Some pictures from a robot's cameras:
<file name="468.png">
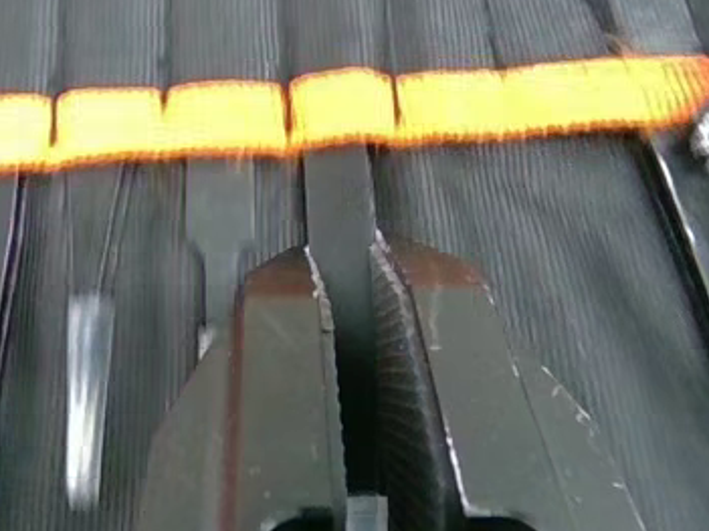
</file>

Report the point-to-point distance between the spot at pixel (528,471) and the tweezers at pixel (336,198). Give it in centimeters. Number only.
5.4
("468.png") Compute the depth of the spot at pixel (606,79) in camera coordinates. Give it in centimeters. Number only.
12.1
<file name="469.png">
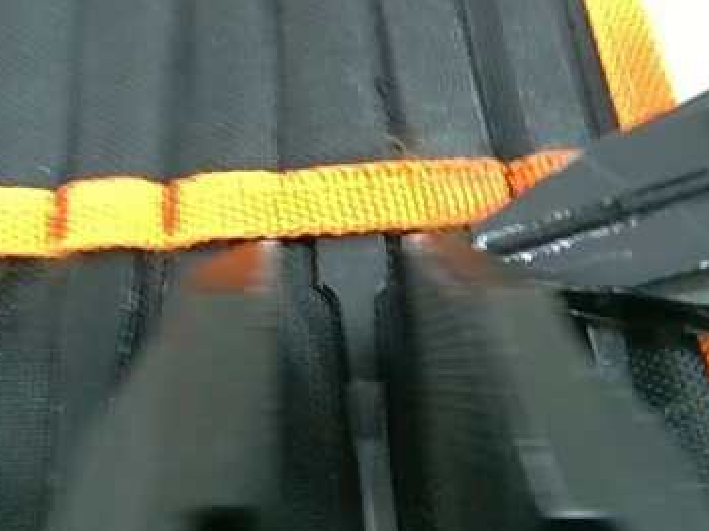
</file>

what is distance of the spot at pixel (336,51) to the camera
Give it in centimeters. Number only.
12.5
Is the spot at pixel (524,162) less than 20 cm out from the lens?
Yes.
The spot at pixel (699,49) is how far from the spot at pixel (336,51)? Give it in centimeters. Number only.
6.3
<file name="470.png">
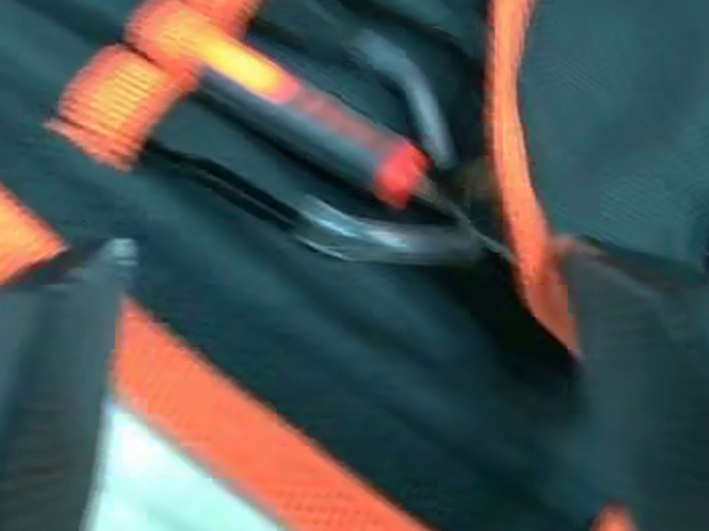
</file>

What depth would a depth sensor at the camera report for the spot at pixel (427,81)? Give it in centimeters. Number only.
12.5
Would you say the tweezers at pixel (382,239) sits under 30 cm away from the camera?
Yes.
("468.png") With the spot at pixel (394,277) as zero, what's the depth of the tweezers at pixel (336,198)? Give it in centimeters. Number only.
2.4
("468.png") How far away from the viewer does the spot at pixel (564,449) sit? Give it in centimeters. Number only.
6.6
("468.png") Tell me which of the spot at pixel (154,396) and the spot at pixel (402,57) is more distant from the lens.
spot at pixel (402,57)
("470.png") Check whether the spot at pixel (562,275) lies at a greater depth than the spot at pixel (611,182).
No.
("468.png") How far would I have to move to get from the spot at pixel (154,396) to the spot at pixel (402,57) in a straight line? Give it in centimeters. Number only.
6.1
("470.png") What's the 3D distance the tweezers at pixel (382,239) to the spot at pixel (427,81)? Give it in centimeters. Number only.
2.9
